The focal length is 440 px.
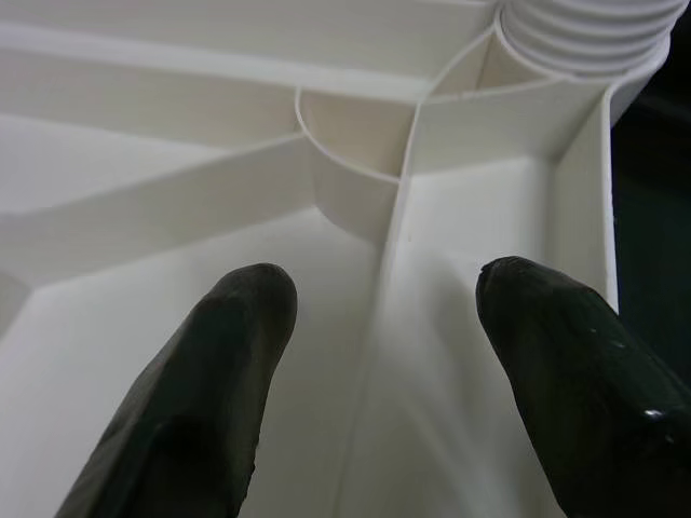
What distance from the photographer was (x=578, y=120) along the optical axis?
0.435 ft

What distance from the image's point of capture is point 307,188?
14.5 centimetres

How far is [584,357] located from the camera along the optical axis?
0.061 m

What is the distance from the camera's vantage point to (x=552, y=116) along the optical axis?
0.132 m

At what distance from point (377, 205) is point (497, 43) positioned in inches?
2.37

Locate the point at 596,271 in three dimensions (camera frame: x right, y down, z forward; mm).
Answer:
(56, 3, 100)

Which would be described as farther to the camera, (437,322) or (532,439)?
(437,322)

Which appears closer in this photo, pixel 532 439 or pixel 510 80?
pixel 532 439

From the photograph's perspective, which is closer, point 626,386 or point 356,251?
point 626,386

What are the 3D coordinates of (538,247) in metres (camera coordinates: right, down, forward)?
(0.055, -0.003, 0.128)

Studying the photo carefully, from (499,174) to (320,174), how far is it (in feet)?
0.193

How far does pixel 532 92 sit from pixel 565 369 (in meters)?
0.092

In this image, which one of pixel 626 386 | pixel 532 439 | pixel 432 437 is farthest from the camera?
pixel 432 437

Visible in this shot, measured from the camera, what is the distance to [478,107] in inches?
5.15

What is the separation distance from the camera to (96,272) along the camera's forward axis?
0.150m

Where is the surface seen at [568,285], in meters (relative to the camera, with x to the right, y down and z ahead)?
(0.037, 0.005, 0.074)

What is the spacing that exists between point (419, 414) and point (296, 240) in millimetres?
71

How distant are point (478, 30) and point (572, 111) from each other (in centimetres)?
3.8

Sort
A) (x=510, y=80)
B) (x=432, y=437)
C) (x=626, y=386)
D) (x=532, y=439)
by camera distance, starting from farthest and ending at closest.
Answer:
(x=510, y=80), (x=432, y=437), (x=532, y=439), (x=626, y=386)

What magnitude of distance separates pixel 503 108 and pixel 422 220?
1.64 inches

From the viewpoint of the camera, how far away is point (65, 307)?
14.4 cm

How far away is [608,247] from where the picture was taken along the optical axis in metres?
0.100

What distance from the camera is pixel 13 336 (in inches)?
5.23
